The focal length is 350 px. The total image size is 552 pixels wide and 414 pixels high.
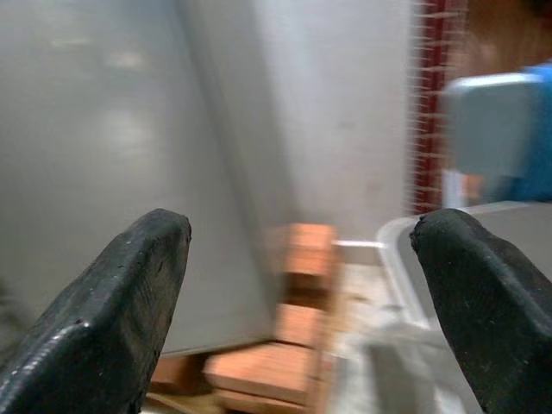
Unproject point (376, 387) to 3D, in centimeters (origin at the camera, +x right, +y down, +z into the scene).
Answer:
(25.0, 45.1, 84.1)

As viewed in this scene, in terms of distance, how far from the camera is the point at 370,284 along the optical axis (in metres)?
1.083

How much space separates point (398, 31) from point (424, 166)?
0.335m

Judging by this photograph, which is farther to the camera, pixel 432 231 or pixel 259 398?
pixel 259 398

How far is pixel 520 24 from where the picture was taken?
89.6 cm

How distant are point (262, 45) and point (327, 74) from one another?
0.564 ft

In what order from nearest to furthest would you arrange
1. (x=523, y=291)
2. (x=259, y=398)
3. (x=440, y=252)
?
(x=523, y=291) → (x=440, y=252) → (x=259, y=398)

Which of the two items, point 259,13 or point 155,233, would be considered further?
point 259,13

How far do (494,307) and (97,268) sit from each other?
0.077 m

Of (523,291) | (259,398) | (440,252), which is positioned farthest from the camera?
(259,398)

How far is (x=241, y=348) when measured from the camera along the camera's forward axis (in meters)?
0.814

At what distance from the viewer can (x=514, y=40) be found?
3.007 feet

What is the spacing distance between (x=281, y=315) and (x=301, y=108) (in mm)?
519

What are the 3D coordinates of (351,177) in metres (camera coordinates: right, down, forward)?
(0.214, -0.074, 0.960)

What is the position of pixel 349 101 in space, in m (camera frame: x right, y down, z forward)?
(0.185, -0.253, 0.849)

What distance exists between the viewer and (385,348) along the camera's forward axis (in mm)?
901

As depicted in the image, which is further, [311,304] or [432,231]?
[311,304]

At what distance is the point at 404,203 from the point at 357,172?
166mm

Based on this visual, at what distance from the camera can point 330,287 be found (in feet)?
3.545

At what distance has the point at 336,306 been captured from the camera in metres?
1.047

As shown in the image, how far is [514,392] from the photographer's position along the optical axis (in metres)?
0.063

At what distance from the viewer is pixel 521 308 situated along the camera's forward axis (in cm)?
6.0

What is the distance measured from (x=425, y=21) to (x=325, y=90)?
27.5cm
